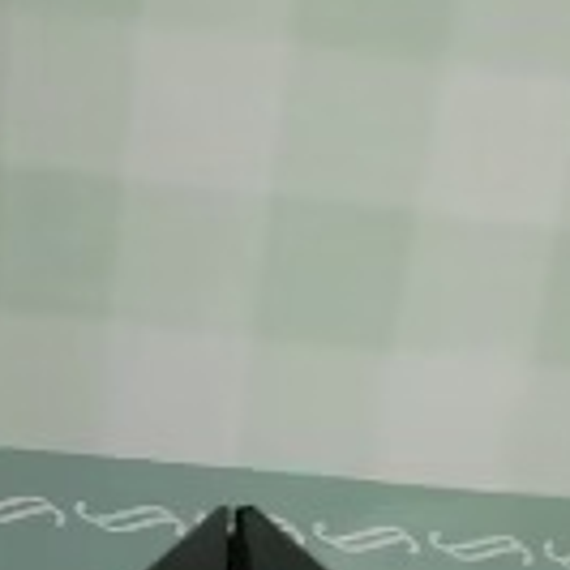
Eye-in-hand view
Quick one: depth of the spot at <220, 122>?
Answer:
roughly 274 mm
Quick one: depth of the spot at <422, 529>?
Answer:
roughly 311 mm
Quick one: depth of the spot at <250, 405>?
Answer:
roughly 295 mm
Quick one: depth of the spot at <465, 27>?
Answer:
roughly 275 mm
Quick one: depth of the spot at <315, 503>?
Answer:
roughly 305 mm
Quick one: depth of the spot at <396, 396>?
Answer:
roughly 299 mm
